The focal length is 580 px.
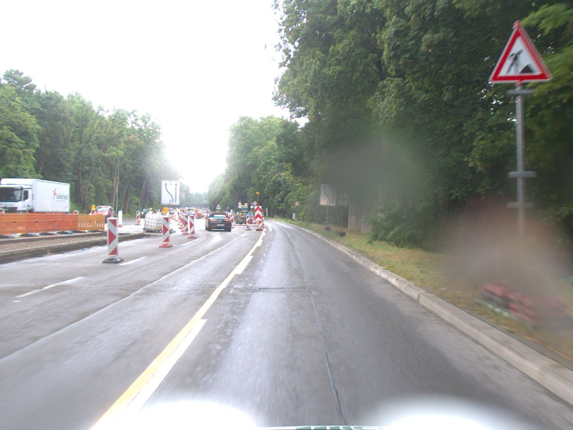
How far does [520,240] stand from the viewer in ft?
58.5

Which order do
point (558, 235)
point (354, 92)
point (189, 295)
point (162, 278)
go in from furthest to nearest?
point (354, 92) > point (558, 235) > point (162, 278) > point (189, 295)

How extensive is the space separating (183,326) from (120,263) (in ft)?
31.3

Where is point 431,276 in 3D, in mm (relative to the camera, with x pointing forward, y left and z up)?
(11703, -2951, -1195)

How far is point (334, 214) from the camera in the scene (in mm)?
65568

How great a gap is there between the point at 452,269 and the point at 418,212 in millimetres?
9868

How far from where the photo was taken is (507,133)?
48.4ft

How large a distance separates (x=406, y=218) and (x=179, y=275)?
1324 cm

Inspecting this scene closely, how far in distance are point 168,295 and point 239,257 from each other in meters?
8.95

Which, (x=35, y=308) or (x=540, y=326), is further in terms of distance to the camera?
(x=35, y=308)

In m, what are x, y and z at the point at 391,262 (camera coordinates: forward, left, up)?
(15.66, -2.85, -1.23)

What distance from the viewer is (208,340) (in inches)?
273

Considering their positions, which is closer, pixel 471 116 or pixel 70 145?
pixel 471 116

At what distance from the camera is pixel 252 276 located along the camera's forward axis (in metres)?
13.7

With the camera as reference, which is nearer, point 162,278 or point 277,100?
point 162,278

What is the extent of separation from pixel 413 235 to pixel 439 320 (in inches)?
598

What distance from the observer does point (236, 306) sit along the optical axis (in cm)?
937

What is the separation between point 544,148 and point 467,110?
3550 millimetres

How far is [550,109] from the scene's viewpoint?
1321 cm

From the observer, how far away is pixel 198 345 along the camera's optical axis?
664cm

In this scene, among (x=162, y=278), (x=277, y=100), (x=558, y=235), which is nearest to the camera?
(x=162, y=278)

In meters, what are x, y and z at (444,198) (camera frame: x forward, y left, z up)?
(25.74, -7.13, 0.69)

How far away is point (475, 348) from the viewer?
21.5 ft
